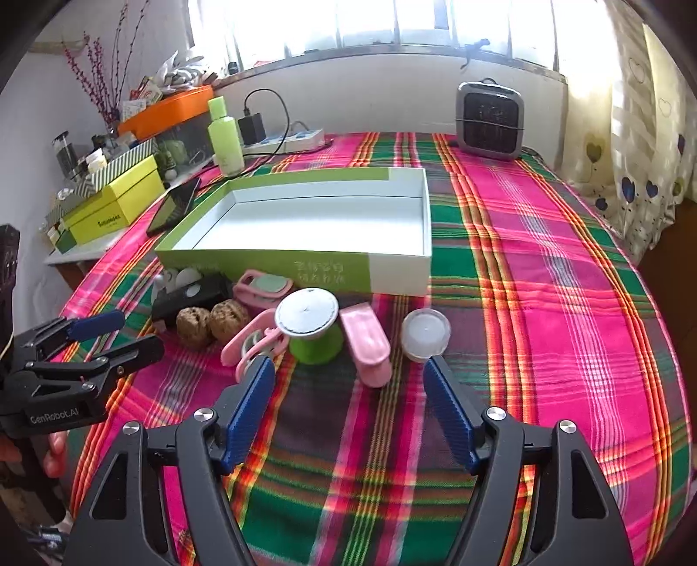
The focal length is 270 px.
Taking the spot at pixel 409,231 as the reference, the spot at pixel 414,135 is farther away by 25.2 cm.
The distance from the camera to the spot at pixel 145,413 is 13.3 cm.
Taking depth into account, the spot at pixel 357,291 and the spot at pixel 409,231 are 8.4 cm apart.
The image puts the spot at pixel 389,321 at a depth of 16.8 cm.
